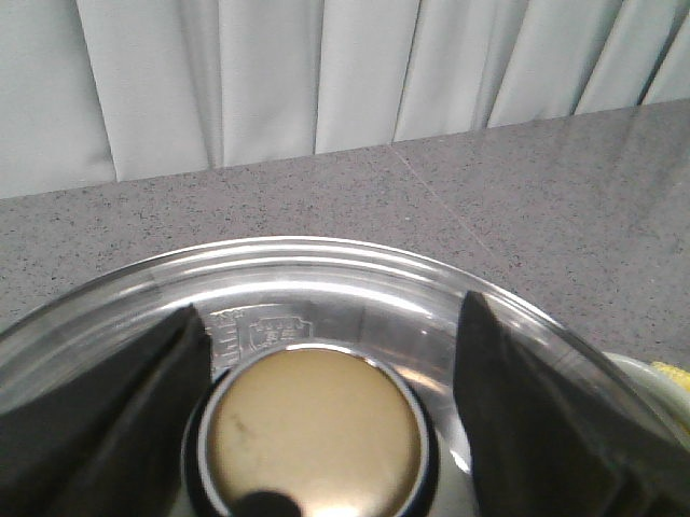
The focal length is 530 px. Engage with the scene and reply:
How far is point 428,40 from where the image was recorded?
1.695ft

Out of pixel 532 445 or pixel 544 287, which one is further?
pixel 544 287

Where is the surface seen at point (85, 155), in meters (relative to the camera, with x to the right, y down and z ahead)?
(-0.218, -0.066, 0.446)

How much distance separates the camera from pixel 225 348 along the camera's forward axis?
0.703 feet

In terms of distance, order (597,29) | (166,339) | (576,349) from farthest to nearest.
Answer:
(597,29) > (576,349) > (166,339)

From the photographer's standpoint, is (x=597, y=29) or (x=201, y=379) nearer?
(x=201, y=379)

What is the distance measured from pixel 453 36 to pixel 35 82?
0.371m

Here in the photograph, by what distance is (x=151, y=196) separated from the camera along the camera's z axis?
0.462 m

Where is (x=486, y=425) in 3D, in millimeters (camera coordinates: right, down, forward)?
(26, 35, 98)

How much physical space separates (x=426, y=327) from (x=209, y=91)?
33.4 centimetres

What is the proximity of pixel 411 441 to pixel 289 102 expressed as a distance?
0.447 metres

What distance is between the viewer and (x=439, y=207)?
492 millimetres

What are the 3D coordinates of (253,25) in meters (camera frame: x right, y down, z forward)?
(-0.076, -0.172, 0.437)

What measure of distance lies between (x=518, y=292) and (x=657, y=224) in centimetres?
19.3

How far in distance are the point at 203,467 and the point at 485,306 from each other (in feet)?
0.202

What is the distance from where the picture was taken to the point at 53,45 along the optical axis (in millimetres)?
385

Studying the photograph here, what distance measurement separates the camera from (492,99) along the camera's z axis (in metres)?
0.609

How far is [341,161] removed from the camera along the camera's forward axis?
1.771 feet

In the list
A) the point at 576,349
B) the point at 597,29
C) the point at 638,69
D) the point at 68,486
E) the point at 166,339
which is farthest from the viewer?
the point at 638,69

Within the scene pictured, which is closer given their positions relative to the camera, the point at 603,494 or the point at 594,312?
the point at 603,494

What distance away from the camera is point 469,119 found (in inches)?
24.08

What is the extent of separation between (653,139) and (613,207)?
0.191 meters

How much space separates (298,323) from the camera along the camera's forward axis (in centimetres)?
22.0
